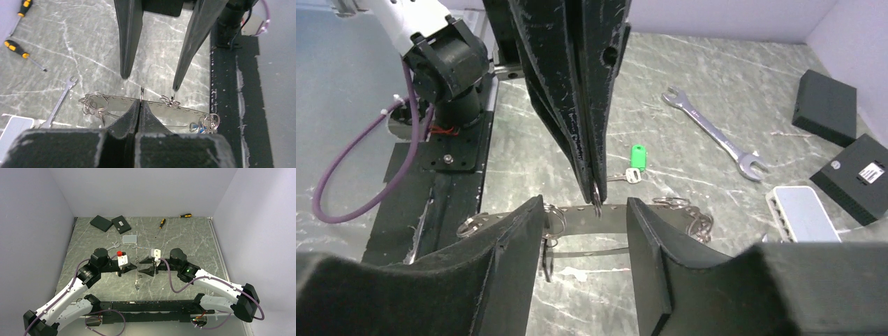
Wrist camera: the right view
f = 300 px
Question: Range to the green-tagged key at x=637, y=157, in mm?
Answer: 467 millimeters

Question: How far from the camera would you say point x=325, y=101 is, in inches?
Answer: 17.9 inches

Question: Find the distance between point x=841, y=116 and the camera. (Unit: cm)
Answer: 55.2 centimeters

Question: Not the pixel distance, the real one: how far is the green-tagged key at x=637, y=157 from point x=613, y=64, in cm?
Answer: 33.1 centimeters

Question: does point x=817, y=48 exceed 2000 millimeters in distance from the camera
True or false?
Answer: false

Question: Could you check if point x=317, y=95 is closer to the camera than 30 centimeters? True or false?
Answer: false

